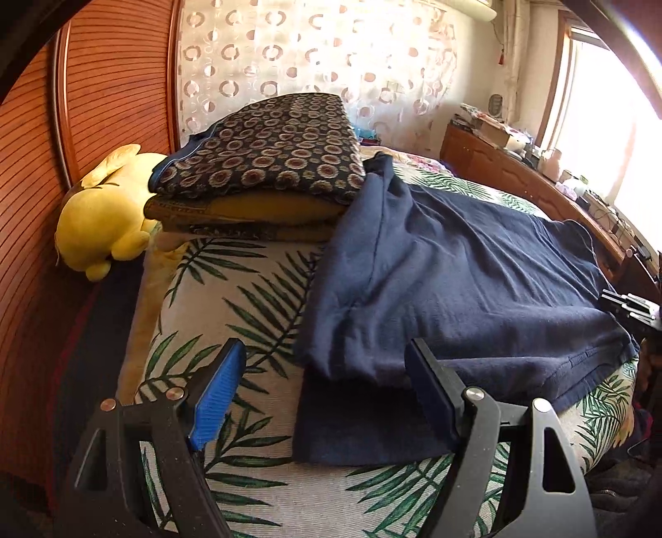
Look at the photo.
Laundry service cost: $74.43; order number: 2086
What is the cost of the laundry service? The laundry service costs $74.43.
Distance of the palm-leaf bedcover @ x=232, y=289 from the lens, in cm? Roughly is fine. Answer in JSON. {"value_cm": 17}
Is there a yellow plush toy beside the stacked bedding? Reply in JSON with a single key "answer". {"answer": "yes"}
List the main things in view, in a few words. Bed, dark cloth, pillows, plush toy, curtains, window, gripper
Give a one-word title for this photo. Bedroom
